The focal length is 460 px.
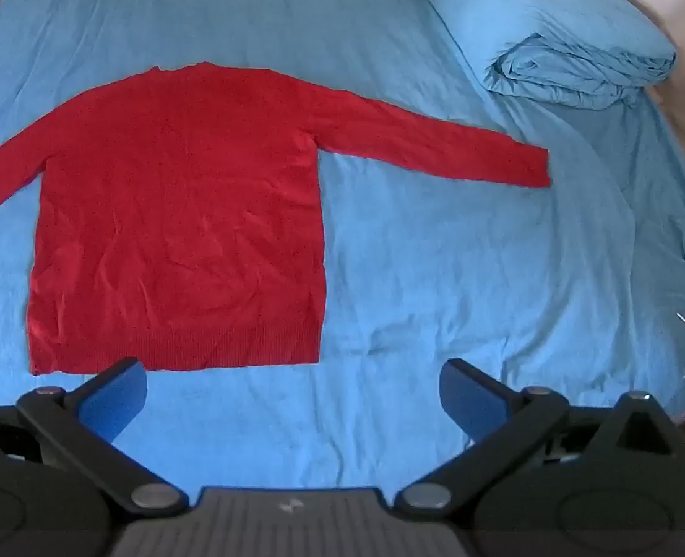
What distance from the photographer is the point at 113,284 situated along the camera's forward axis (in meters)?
0.600

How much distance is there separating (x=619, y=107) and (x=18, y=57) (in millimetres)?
1437

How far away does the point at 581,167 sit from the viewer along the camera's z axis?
0.833 metres

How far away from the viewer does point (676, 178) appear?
34.00 inches

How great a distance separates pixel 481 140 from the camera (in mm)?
810

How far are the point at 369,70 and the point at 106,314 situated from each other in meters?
0.679

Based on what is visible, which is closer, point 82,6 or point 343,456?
point 343,456

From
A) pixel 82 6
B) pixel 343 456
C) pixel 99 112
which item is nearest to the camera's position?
pixel 343 456

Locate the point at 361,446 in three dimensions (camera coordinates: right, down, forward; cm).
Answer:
(2.7, 21.4, 56.4)

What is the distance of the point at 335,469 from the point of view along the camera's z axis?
547mm

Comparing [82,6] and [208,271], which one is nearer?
[208,271]

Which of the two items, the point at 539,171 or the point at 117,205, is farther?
the point at 539,171

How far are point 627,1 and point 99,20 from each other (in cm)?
132.3

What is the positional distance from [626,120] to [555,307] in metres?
0.602

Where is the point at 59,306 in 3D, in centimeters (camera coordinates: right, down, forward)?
(-40.2, 4.3, 57.1)

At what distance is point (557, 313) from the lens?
2.239 ft

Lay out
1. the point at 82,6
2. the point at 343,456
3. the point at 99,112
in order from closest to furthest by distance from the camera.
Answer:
the point at 343,456, the point at 99,112, the point at 82,6

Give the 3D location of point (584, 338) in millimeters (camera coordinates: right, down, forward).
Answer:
(392, 98, 668)

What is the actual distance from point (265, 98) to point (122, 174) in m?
0.292

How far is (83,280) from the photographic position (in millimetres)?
595

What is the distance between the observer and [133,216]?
2.135ft

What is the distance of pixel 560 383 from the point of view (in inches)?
24.85

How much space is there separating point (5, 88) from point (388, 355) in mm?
940
